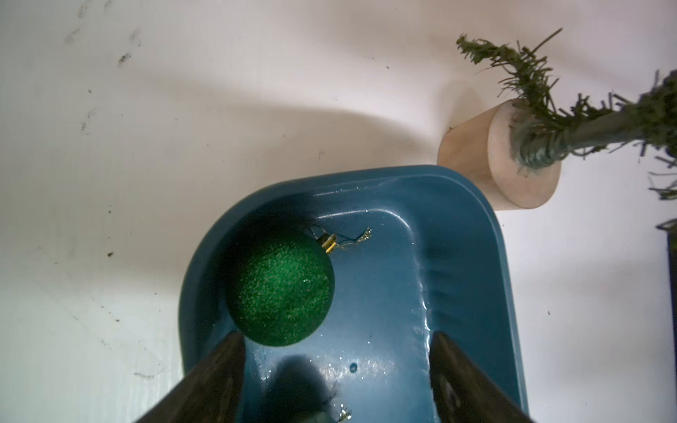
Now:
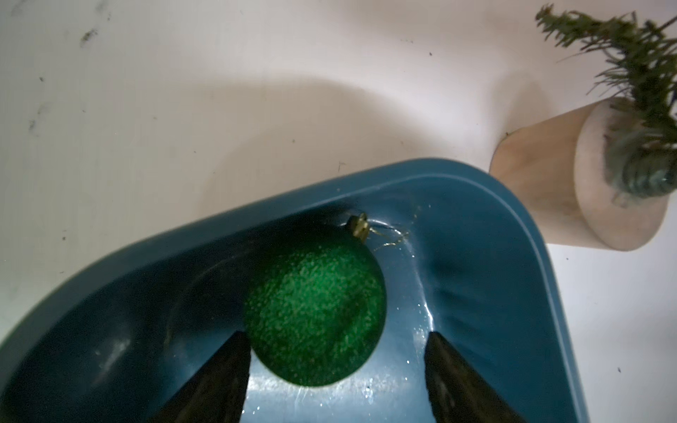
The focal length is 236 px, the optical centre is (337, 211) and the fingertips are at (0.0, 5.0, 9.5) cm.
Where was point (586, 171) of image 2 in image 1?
[497, 151]
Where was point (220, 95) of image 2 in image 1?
[226, 102]
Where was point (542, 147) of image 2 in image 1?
[469, 136]
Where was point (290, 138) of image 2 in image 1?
[280, 135]
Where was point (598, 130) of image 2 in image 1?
[505, 122]
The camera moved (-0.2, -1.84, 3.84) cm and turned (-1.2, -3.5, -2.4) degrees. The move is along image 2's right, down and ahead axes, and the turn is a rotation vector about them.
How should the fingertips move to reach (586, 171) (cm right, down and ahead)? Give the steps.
Match in image 1: (497, 151)
Lens distortion: small
Corrected for the turn = (497, 151) rotated by (1.2, 3.5, 2.4) degrees = (523, 150)
Parallax in x = 523 - 586 = -63 px
Pixels from centre = 523 - 337 = 186 px
Depth = (focal length * move right - pixels from centre * move ahead) / parallax = (236 * (-0.2) - 186 * 3.84) / (-63) = (-47.2 - 714.24) / (-63) = -761.44 / (-63) = 12.1 cm
Right of the camera = (x - centre x) * depth / focal length = (586 - 337) * 12.1 / 236 = 12.8 cm
Down from the camera = (y - centre y) * depth / focal length = (171 - 211) * 12.1 / 236 = -2.1 cm
From the fingertips = (right, down, depth) - fingertips = (12.8, -2.1, 12.1) - (0.0, 5.0, 9.5) = (12.8, -7.1, 2.6) cm
Between the fingers? no
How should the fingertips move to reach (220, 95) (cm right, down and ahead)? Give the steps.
Match in image 1: (226, 102)
Lens distortion: small
Corrected for the turn = (226, 102) rotated by (1.2, 3.5, 2.4) degrees = (247, 95)
Parallax in x = 247 - 220 = 27 px
Pixels from centre = 247 - 337 = -90 px
Depth = (focal length * move right - pixels from centre * move ahead) / parallax = (236 * (-0.2) - (-90) * 3.84) / 27 = (-47.2 - (-345.6)) / 27 = 298.4 / 27 = 11.1 cm
Right of the camera: about -5.5 cm
Down from the camera: about -5.1 cm
From the fingertips = (right, down, depth) - fingertips = (-5.5, -5.1, 11.1) - (0.0, 5.0, 9.5) = (-5.5, -10.1, 1.6) cm
Between the fingers? no
